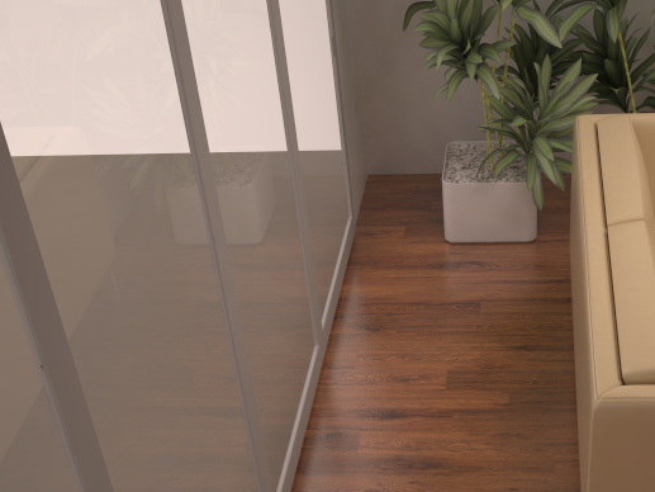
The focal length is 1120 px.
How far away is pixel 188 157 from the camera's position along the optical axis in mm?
2802

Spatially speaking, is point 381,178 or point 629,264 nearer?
point 629,264

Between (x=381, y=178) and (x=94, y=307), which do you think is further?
(x=381, y=178)

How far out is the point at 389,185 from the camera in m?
5.74

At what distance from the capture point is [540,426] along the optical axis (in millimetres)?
4006

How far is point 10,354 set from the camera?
1828mm

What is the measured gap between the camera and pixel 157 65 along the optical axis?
2.60 metres

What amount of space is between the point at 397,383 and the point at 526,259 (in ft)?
3.41

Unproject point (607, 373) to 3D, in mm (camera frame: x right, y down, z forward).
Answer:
(754, 340, 2961)

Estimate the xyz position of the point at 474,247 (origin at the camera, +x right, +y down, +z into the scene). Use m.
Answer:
(0.67, 0.01, 5.14)

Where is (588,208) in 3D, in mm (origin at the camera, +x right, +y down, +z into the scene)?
(871, -125, 3734)

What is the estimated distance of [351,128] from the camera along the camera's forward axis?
5.35m

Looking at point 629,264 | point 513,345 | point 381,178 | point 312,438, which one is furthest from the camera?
point 381,178

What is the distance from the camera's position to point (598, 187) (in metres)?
3.85

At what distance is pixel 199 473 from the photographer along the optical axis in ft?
9.21

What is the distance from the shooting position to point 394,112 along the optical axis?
223 inches

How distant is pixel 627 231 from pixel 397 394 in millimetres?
1179

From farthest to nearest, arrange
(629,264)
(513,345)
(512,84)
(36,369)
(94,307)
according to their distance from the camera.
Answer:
(512,84) > (513,345) > (629,264) > (94,307) > (36,369)

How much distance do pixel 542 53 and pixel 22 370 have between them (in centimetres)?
355

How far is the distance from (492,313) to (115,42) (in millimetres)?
2656

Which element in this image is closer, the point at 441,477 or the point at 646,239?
the point at 646,239

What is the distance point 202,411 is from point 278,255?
3.24 ft

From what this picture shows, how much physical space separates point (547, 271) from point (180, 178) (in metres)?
2.54
